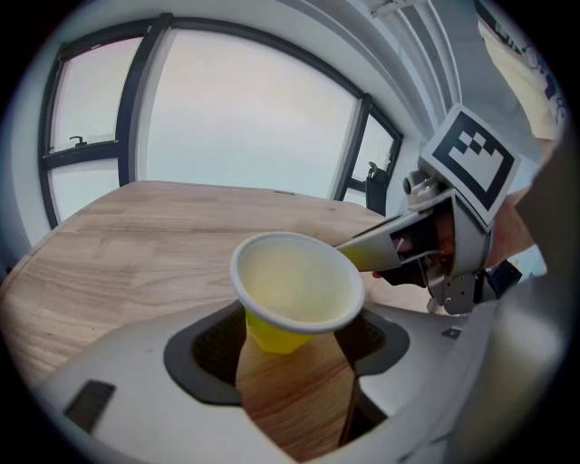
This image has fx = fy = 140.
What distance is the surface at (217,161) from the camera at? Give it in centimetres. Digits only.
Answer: 74
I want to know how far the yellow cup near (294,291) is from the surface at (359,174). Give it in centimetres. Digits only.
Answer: 151
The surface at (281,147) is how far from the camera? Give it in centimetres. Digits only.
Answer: 86
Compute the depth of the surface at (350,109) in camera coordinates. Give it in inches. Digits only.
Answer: 36
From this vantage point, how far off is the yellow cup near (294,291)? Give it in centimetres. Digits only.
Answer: 8
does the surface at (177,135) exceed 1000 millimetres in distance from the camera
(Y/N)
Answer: N
